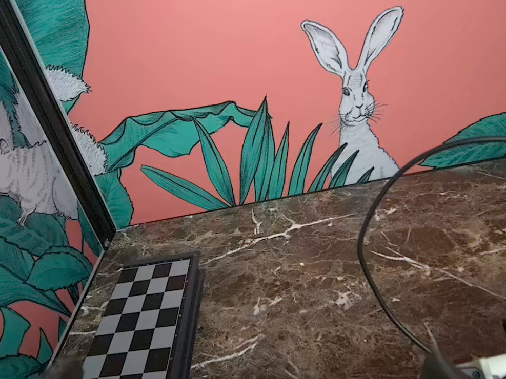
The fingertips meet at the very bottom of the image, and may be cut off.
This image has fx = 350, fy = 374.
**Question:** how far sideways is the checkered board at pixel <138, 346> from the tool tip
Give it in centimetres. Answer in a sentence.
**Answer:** Taken left-right from the claw, the checkered board at pixel <138, 346> is located 12.9 cm left.

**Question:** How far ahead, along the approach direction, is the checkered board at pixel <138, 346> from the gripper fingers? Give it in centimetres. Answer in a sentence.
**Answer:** In the gripper's forward direction, the gap from the tips to the checkered board at pixel <138, 346> measures 22.8 cm.

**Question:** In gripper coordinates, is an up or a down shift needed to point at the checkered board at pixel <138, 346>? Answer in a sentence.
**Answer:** For pointing at the checkered board at pixel <138, 346>, the required vertical shift in the gripper's frame is down.

